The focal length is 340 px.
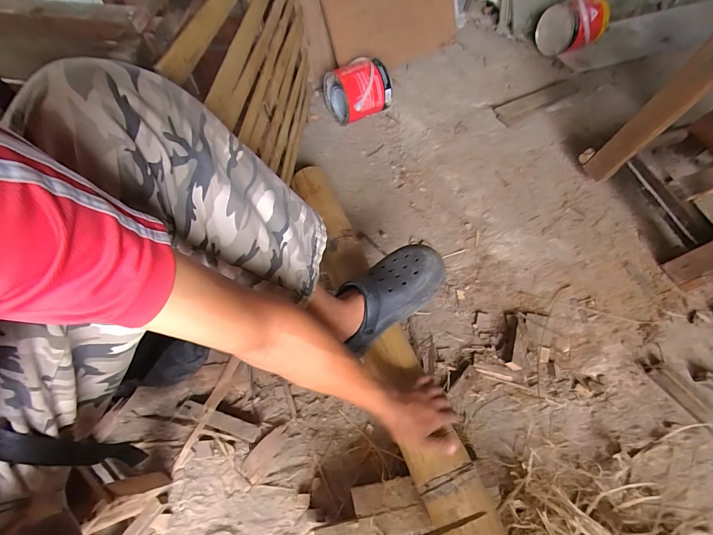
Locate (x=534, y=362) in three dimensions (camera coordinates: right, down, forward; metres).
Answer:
(0.387, 0.206, 0.732)

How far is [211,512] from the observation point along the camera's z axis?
61.1 cm

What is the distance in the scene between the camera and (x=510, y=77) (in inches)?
47.08

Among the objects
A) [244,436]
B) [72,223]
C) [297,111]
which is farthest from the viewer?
[297,111]

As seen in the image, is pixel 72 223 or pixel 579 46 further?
pixel 579 46

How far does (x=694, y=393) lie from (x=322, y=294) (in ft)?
2.50

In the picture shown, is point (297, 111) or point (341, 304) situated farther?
point (297, 111)

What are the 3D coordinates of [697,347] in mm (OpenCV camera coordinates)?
(740, 174, 729)

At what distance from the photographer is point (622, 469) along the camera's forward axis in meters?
0.63

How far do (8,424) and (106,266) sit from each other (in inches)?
9.56

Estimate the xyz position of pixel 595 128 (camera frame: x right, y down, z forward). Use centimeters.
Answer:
(76.0, -44.0, 106.8)

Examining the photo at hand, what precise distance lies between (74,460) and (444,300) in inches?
27.47

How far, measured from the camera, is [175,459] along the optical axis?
64.2 centimetres

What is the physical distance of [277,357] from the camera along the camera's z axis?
35.4 centimetres

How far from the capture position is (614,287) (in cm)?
79.3

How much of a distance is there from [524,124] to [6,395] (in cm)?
127.4

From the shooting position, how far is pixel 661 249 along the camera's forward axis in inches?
33.50

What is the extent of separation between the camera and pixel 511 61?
4.131 ft

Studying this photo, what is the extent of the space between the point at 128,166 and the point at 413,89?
1034 mm

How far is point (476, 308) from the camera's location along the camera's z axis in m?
0.80

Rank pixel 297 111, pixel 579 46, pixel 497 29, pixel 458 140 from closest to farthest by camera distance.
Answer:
pixel 297 111
pixel 458 140
pixel 579 46
pixel 497 29

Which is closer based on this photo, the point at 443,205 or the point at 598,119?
the point at 443,205

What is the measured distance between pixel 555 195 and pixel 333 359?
2.759 feet
